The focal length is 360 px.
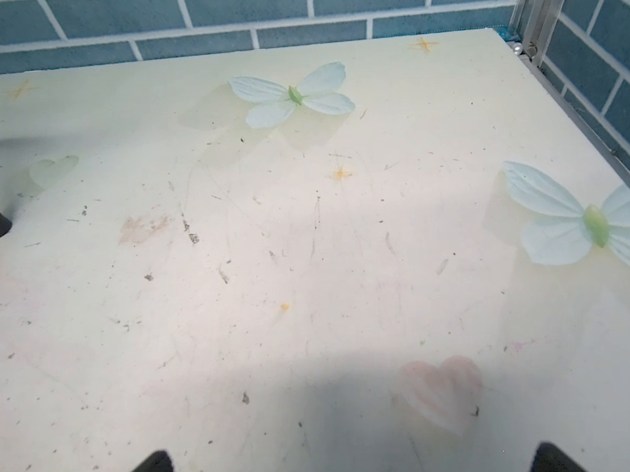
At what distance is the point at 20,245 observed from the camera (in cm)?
23.7

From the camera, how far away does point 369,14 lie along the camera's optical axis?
1.300 feet

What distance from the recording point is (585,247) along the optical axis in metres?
0.195

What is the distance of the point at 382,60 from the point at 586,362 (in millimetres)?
292

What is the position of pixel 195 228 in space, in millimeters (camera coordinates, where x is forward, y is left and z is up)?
(232, 73, 3)

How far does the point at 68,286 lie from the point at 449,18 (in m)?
0.426

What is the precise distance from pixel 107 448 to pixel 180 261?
9.3 centimetres

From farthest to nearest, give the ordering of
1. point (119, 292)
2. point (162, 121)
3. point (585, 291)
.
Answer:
point (162, 121) > point (119, 292) > point (585, 291)

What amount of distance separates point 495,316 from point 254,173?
17.7 cm

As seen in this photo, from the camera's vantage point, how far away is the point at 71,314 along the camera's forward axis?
20.1 cm

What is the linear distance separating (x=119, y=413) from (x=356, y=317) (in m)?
0.115

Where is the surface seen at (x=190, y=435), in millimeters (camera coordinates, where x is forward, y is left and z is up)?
(155, 53, -80)

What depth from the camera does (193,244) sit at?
0.223 meters

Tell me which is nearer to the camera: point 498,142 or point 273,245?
point 273,245

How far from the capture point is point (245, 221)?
0.760 feet

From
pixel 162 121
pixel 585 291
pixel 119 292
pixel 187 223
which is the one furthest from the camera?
pixel 162 121

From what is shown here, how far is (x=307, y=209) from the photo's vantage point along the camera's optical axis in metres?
0.233

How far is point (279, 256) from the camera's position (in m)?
0.212

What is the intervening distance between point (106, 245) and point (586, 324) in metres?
0.270

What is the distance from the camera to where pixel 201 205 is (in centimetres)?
24.4

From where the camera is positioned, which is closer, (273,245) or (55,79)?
(273,245)

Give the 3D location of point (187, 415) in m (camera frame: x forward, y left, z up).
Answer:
(0.160, 0.056, -0.075)

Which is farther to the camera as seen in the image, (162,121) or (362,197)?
(162,121)
